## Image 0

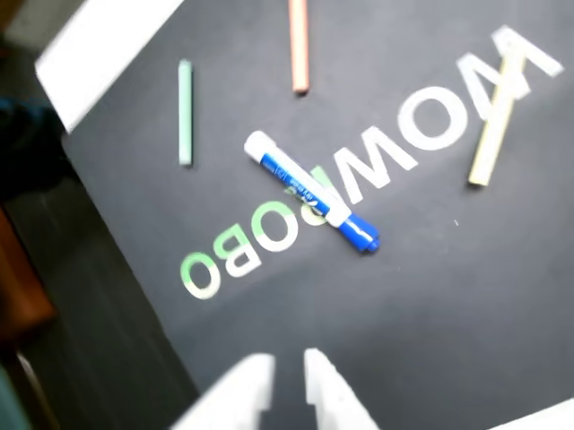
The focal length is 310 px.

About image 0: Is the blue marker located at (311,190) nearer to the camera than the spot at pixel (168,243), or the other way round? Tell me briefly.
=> I'd say the blue marker located at (311,190).
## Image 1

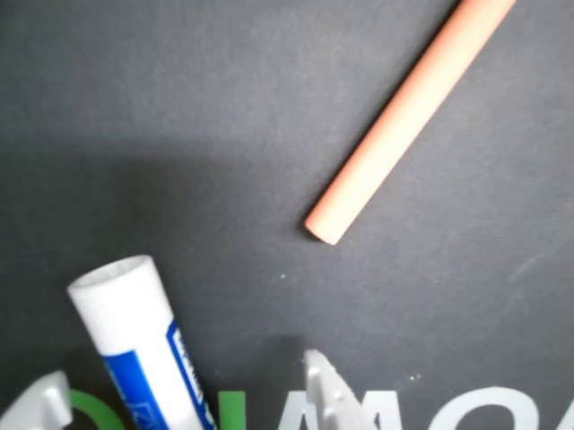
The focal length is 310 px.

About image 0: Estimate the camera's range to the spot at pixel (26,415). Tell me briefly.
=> It's roughly 133.2 cm from the lens.
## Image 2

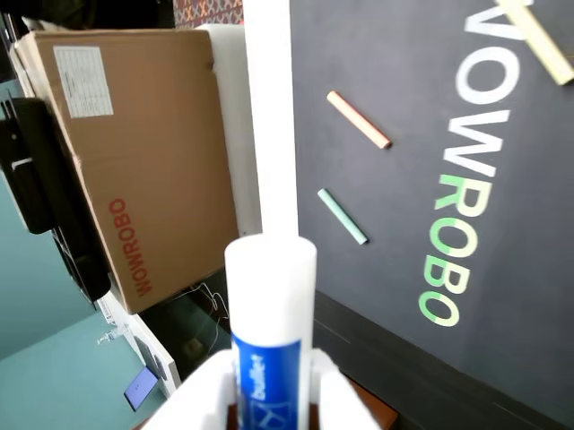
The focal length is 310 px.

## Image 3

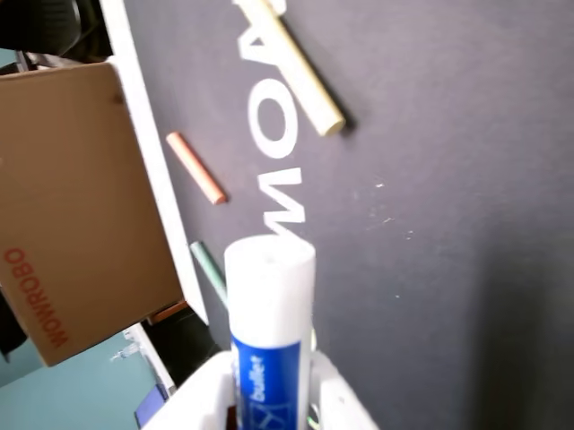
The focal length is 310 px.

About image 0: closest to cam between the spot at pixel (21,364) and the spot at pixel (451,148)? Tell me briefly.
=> Pretty sure it's the spot at pixel (451,148).
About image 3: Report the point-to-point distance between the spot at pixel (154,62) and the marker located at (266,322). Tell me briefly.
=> Around 25.4 cm, point to point.
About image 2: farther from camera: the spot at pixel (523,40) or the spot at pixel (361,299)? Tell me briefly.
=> Looks like the spot at pixel (361,299).
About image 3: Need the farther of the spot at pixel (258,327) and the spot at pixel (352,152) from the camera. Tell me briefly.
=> The spot at pixel (352,152), by depth.
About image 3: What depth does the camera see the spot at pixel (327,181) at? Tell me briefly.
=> Close to 14.1 cm.
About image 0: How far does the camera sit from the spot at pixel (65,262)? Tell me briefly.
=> I'd estimate 127.9 cm.
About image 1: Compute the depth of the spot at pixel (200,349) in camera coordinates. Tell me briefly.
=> I'd say 8.9 cm.
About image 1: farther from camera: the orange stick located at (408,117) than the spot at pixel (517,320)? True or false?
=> false
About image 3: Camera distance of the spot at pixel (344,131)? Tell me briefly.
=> Estimated at 12.3 cm.
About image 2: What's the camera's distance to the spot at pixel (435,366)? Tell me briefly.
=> Maybe 121.3 cm.
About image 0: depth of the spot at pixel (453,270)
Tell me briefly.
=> The camera is 20.9 cm from the spot at pixel (453,270).
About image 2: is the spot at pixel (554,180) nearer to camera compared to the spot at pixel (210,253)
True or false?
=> true
